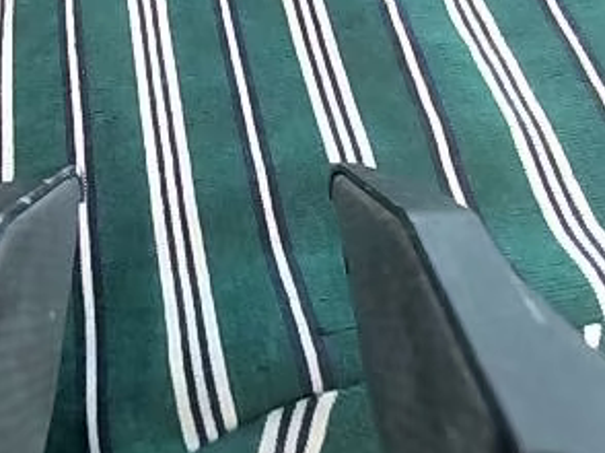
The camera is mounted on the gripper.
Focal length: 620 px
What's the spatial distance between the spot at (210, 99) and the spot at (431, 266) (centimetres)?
Approx. 8.6 centimetres
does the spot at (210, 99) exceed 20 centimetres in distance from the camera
No
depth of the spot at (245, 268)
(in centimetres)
Approx. 12.5 centimetres
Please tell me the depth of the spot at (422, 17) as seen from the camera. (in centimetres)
Approx. 15.8 centimetres
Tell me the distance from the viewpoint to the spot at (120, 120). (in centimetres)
Approx. 13.6 centimetres
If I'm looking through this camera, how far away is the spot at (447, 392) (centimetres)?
Approx. 6.6 centimetres
